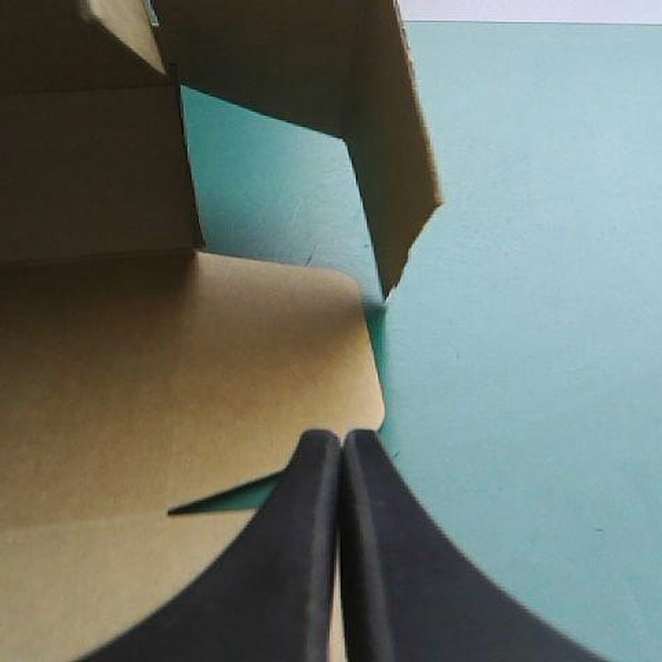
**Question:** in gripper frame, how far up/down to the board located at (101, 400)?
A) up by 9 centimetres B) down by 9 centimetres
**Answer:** B

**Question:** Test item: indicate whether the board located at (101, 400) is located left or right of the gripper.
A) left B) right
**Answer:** A

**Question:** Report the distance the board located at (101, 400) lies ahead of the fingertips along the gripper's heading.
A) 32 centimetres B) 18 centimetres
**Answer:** B

